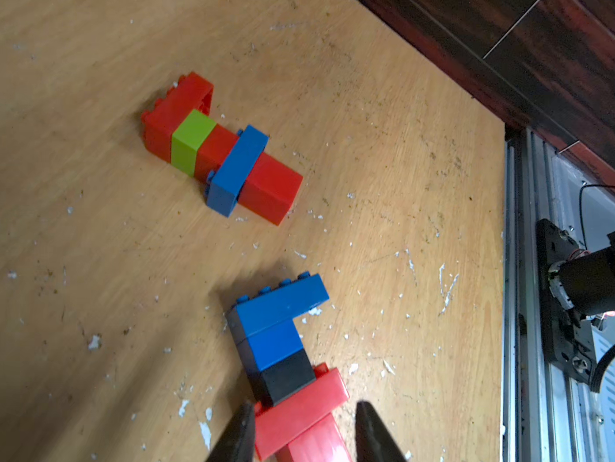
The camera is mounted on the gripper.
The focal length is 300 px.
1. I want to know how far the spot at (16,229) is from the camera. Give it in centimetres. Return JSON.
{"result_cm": 16.9}
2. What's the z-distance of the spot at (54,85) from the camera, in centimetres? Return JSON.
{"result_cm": 21.7}
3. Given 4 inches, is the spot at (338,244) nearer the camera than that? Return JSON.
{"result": false}
